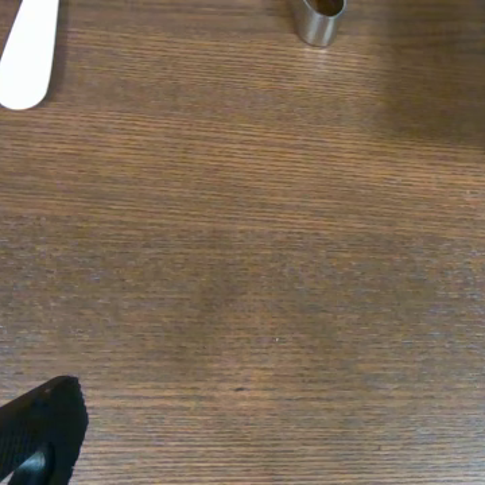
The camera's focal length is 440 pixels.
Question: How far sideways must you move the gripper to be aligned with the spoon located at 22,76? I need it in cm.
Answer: About 12.0 centimetres left.

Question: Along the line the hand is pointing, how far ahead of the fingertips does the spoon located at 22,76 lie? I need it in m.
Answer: Estimated 0.134 metres.

